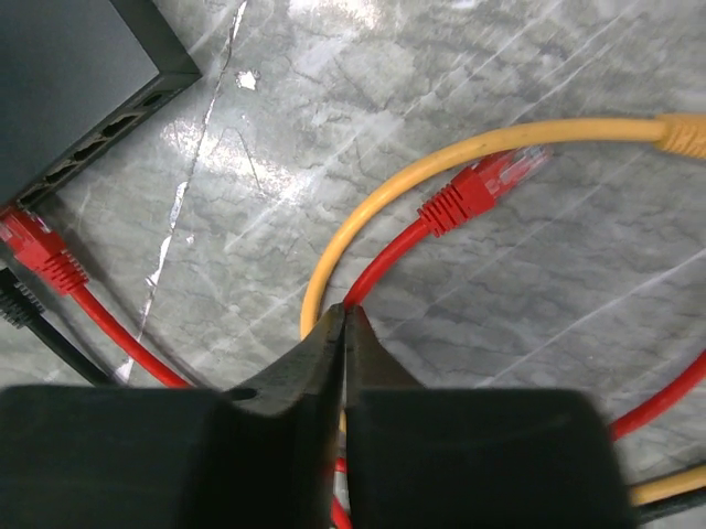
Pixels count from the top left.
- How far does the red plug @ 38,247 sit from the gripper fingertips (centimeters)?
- approx 11.2 cm
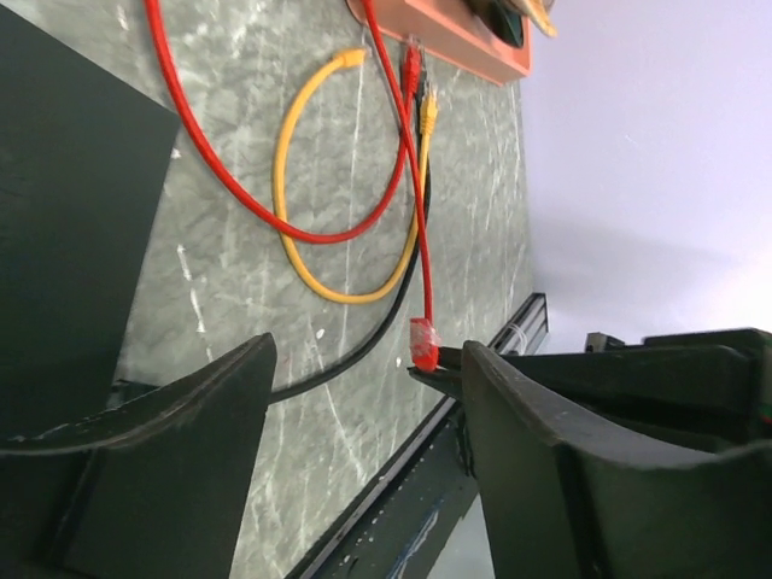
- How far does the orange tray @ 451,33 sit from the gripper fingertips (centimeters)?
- approx 34.2 cm
